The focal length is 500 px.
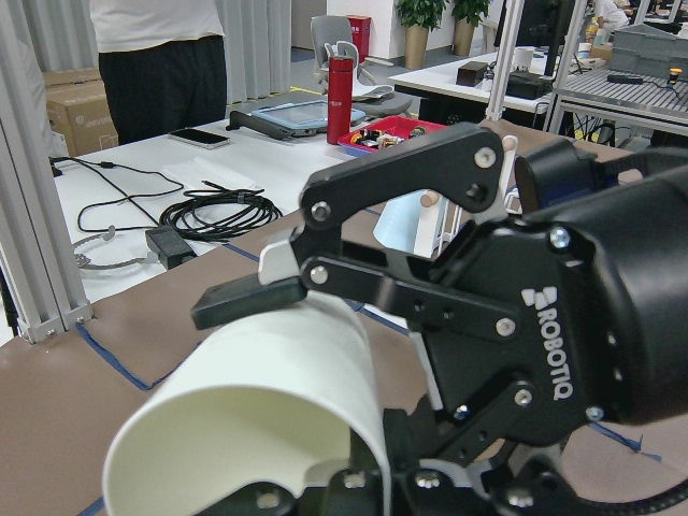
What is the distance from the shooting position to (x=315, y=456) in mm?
183

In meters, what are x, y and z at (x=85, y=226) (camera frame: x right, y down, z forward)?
(-0.477, -0.062, 0.910)

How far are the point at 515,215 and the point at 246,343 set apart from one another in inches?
3.71

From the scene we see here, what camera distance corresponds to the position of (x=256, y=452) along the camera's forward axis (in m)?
0.18

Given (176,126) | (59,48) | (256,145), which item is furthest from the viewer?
(59,48)

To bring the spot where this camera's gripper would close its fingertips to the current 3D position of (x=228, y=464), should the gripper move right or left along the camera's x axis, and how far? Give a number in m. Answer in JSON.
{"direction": "left", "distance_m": 0.053}

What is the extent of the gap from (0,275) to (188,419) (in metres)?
0.45

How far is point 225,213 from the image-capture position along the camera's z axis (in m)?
0.98

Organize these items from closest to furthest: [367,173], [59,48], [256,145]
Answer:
[367,173] < [256,145] < [59,48]

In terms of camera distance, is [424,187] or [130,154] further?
[130,154]

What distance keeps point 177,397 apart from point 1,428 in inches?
16.73

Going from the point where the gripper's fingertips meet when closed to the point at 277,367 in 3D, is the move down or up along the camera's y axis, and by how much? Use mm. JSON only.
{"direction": "up", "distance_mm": 30}

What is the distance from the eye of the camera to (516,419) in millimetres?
157

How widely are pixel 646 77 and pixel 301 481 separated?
2.46 metres

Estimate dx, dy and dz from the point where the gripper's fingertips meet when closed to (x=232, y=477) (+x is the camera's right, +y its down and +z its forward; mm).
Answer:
(-52, 18, 12)

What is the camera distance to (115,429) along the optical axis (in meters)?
0.44

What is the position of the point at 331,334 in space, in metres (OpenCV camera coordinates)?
(-0.005, 0.024, 0.161)

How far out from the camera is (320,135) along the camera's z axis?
1422mm

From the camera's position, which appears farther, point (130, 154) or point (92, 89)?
point (92, 89)

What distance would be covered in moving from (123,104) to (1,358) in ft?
3.62

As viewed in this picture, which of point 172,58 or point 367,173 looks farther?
point 172,58

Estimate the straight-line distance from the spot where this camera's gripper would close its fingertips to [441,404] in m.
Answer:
0.02

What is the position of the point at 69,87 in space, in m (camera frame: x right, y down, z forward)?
(-1.564, -0.973, 2.804)

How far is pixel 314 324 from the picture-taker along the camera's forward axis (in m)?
0.16

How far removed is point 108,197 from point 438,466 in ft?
3.38

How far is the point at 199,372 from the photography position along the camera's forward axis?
0.13 meters

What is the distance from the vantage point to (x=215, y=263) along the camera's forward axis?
2.243 ft
